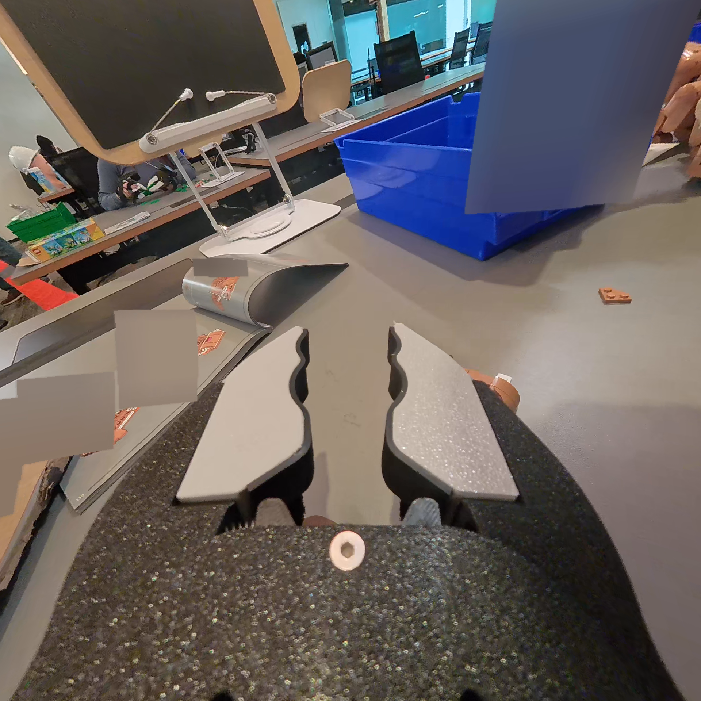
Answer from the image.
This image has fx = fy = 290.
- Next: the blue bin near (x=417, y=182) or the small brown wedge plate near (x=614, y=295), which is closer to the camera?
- the small brown wedge plate
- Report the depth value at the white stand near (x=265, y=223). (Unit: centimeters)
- ~50.7 cm
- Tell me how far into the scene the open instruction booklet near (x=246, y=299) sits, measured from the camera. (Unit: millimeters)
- ~266 mm
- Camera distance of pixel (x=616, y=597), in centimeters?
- ~4.8 cm
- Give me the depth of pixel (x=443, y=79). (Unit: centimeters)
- ~233.7 cm
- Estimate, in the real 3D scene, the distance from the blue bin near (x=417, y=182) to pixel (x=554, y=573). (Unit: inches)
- ~13.5 in
